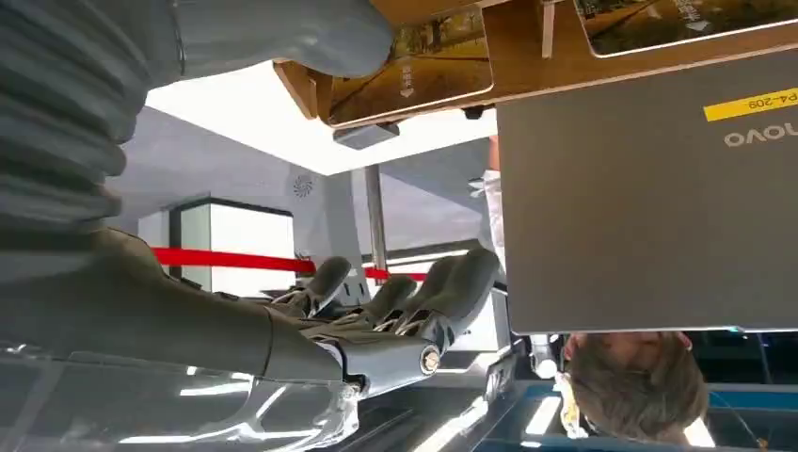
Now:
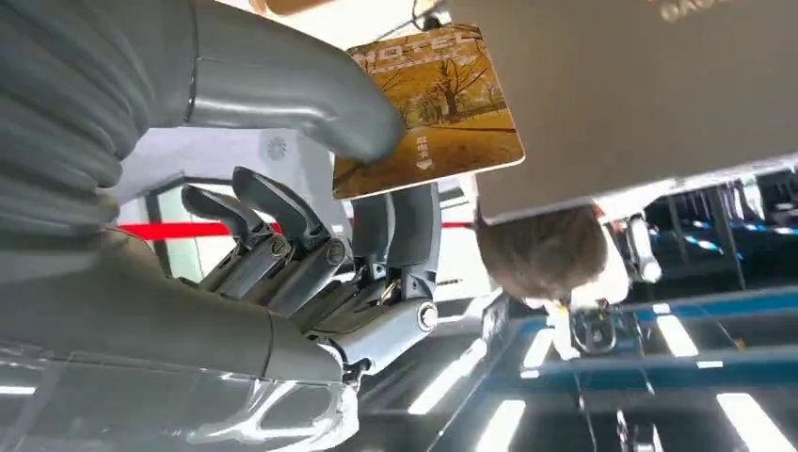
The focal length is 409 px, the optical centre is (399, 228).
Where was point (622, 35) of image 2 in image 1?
[678, 154]
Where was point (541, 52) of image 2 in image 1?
[589, 159]
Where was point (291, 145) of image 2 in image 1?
[317, 184]
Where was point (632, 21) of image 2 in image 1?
[691, 141]
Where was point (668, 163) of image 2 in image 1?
[725, 303]
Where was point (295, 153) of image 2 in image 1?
[320, 196]
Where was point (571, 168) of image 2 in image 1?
[614, 289]
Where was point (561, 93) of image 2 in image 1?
[608, 206]
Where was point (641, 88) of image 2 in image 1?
[697, 215]
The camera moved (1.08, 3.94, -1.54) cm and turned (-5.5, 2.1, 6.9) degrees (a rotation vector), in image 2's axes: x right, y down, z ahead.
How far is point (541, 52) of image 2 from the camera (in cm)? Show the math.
Same point in image 1: (589, 159)
Lens distortion: small
With the camera's turn undone = (589, 159) rotated by (5.5, -2.1, -6.9) degrees = (563, 98)
Shift in y = 98 - 52 = 46 px
Pixels from centre = 98 - 228 = -130 px
Depth = (focal length * move down - pixels from centre * move ahead) / shift = (409 * 3.94 - (-130) * (-1.54)) / 46 = (1611.46 - 200.2) / 46 = 1411.26 / 46 = 30.7 cm
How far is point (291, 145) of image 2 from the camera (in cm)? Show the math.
Same point in image 1: (317, 184)
Lens distortion: small
With the camera's turn undone = (317, 184) rotated by (5.5, -2.1, -6.9) degrees = (293, 155)
Shift in y = 155 - 145 = 10 px
Pixels from centre = 155 - 228 = -73 px
Depth = (focal length * move down - pixels from centre * move ahead) / shift = (409 * 3.94 - (-73) * (-1.54)) / 10 = (1611.46 - 112.42) / 10 = 1499.04 / 10 = 149.9 cm
